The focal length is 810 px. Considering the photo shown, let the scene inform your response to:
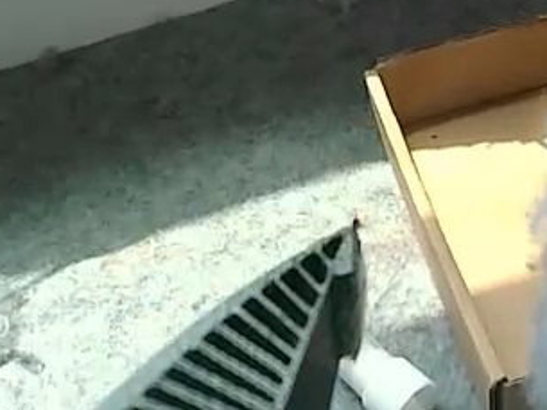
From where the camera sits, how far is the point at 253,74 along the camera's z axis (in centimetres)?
41.6

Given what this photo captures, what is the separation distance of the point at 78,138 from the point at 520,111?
8.47 inches

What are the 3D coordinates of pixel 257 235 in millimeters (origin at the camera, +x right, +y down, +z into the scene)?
(-7, 13, 356)

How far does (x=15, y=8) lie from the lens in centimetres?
43.0

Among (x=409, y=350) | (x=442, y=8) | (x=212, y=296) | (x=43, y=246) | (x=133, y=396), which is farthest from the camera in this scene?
(x=442, y=8)

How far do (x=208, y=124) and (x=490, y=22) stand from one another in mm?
153

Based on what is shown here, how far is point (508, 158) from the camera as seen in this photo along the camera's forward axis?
1.139ft

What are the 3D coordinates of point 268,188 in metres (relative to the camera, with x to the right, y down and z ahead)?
(-0.002, -0.007, 0.369)

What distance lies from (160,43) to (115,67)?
0.087 feet

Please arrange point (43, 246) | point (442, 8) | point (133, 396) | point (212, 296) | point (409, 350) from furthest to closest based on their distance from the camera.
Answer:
point (442, 8), point (43, 246), point (212, 296), point (409, 350), point (133, 396)

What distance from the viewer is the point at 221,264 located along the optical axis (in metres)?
0.351

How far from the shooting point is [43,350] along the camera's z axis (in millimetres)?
345

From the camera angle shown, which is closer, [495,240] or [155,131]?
[495,240]

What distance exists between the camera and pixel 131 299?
1.148 feet

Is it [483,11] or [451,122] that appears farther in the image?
[483,11]

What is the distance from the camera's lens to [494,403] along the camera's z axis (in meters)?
0.261

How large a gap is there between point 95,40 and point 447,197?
22.3cm

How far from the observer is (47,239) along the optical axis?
379mm

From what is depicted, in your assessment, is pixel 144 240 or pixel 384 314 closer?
pixel 384 314

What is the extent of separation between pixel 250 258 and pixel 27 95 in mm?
168

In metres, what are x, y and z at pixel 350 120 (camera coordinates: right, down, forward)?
(0.036, -0.040, 0.383)

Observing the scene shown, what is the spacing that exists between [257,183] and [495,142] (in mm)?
110

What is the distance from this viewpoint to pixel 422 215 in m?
0.293
